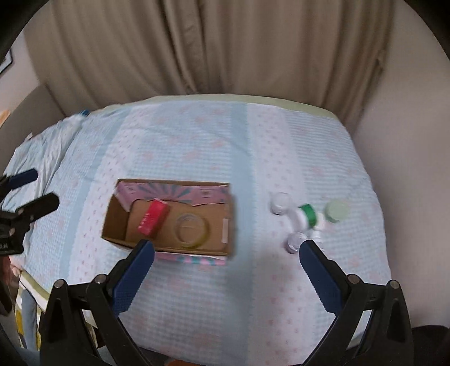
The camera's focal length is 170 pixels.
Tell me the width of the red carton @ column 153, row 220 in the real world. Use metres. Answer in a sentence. The span of the red carton @ column 153, row 220 from edge to edge is 0.06 m.
